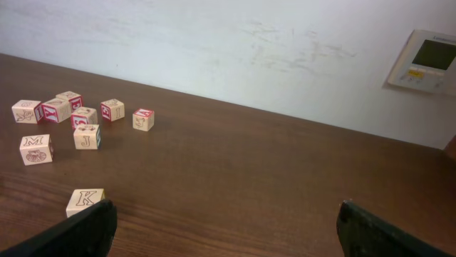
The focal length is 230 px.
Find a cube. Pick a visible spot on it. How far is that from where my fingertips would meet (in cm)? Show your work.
Where the fingertips would meet: at (225, 212), depth ≈ 9.5 cm
Cube: at (27, 109), depth ≈ 38.1 cm
Ahead = object depth − fingertip depth = 38.1 − 9.5 = 28.6 cm
Right of the fingertips ≈ -33.1 cm
Down from the fingertips ≈ -6.5 cm
Total distance = √(ahead² + right² + down²) = √(28.6² + (-33.1)² + (-6.5)²) = 44.2 cm
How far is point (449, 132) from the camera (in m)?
0.603
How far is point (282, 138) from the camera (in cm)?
51.6
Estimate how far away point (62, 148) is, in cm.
35.9
